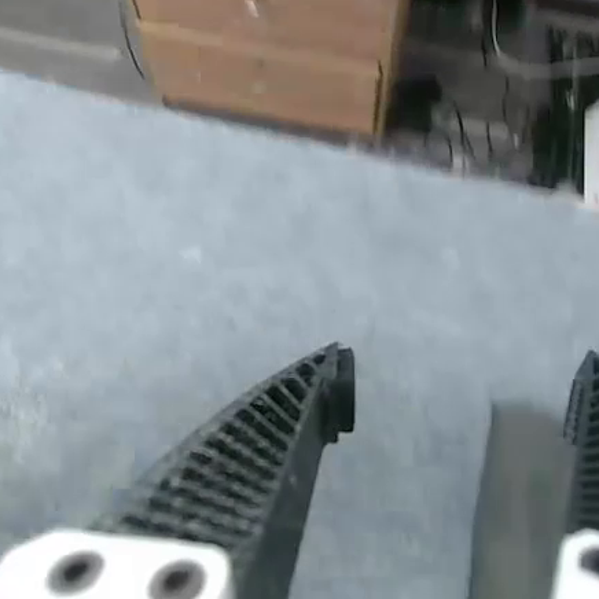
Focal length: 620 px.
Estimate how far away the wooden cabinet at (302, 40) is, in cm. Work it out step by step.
Real size ~ 52.2 cm
Endpoints: (136, 40), (399, 40)
Apparent size = 399 - 136 = 263 px
Distance from the camera = focal length * real size / apparent size = 620 * 52.2 / 263 = 123.1 cm
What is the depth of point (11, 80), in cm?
48.1
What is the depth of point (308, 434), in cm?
10.7
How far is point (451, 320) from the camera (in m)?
0.402
